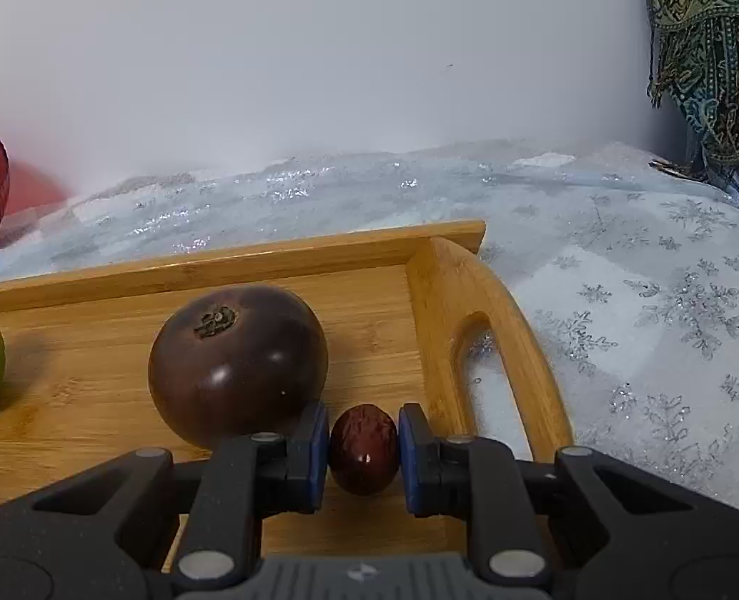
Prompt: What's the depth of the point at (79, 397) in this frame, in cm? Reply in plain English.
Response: Relative to the camera, the point at (79, 397) sits at a depth of 22 cm.

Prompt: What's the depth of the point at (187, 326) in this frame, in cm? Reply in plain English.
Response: Relative to the camera, the point at (187, 326) sits at a depth of 18 cm.

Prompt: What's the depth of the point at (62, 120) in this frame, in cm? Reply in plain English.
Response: Relative to the camera, the point at (62, 120) sits at a depth of 52 cm.

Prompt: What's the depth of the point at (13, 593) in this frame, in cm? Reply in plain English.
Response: Relative to the camera, the point at (13, 593) sits at a depth of 4 cm.

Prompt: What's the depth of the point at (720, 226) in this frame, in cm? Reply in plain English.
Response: Relative to the camera, the point at (720, 226) sits at a depth of 32 cm.

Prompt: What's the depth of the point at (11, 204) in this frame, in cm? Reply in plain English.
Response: Relative to the camera, the point at (11, 204) sits at a depth of 57 cm.

